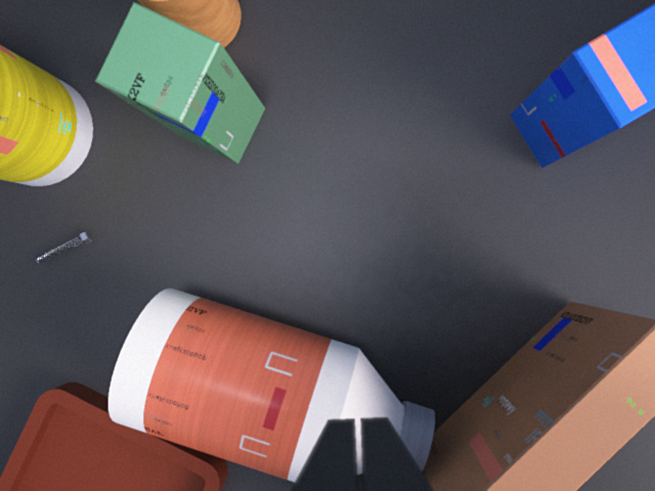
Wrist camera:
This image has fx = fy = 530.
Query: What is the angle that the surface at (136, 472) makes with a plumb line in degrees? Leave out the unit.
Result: 90
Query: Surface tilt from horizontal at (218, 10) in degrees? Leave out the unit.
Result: 90
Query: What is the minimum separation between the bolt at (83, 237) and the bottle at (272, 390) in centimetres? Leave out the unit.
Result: 6
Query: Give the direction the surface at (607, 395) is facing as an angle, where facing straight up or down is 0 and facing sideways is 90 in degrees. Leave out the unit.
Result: 0
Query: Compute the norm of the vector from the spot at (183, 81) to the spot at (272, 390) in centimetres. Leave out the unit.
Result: 12
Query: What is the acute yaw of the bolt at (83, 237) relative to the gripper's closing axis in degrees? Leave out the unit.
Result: 23
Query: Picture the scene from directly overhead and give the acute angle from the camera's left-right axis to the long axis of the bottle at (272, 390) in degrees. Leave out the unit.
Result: 17
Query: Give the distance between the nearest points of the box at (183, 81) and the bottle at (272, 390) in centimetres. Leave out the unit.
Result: 7
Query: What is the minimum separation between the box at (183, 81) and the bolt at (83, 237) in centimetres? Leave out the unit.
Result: 7
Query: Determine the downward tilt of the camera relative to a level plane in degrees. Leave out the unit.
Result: 85
